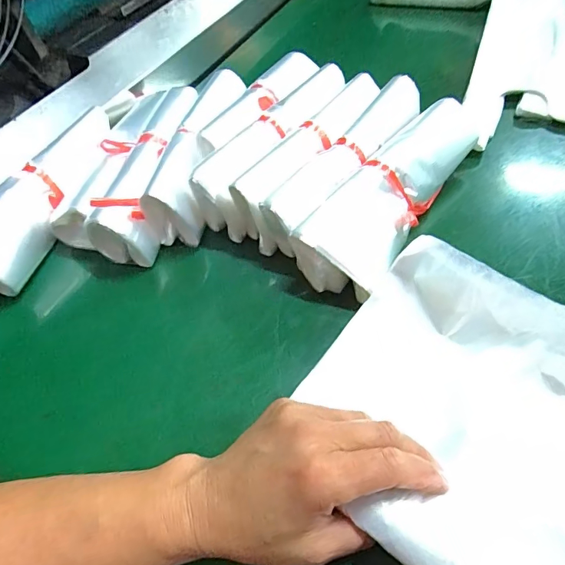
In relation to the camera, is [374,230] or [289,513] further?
[374,230]

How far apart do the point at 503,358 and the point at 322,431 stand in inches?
5.30

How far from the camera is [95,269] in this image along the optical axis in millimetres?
409

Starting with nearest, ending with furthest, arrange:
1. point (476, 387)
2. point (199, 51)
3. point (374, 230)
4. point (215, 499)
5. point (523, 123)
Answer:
point (215, 499) → point (476, 387) → point (374, 230) → point (523, 123) → point (199, 51)

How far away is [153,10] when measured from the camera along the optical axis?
557 millimetres

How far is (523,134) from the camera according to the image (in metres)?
0.444

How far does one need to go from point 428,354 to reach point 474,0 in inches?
21.81

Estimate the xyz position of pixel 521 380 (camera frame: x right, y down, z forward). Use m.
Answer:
(0.148, 0.061, 0.269)

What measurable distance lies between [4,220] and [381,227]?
32.6 cm

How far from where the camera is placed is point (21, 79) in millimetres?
460

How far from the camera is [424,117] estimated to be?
38.7 centimetres

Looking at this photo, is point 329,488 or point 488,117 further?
point 488,117

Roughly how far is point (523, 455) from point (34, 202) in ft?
1.431

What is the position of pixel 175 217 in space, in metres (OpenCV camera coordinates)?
(-0.095, -0.057, 0.384)

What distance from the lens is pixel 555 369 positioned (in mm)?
262

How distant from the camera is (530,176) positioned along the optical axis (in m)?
0.463

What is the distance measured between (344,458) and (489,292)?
144 millimetres

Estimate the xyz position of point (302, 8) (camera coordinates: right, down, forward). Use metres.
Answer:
(0.034, -0.465, 0.736)

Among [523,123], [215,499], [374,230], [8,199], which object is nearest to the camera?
[215,499]

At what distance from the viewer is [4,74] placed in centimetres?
45.3

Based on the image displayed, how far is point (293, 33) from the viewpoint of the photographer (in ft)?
2.424

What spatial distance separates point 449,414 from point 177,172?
280mm

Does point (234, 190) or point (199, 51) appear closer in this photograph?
point (234, 190)
